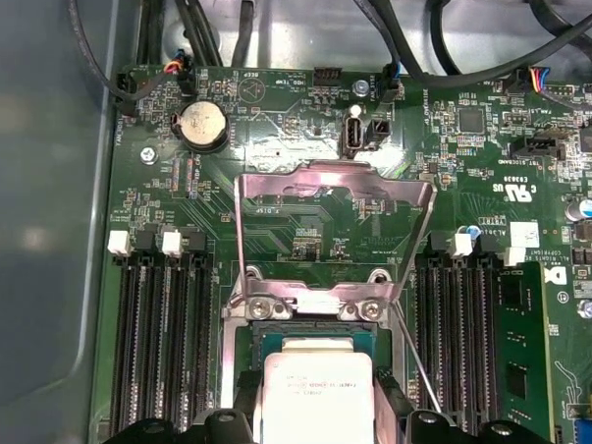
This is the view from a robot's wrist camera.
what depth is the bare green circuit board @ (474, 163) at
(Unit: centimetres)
18 cm.
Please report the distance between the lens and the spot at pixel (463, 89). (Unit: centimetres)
18 cm.
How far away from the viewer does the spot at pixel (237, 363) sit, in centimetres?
16 cm.
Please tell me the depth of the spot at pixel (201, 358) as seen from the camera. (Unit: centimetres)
16 cm.
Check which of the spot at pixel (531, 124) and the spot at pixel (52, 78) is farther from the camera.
The spot at pixel (531, 124).
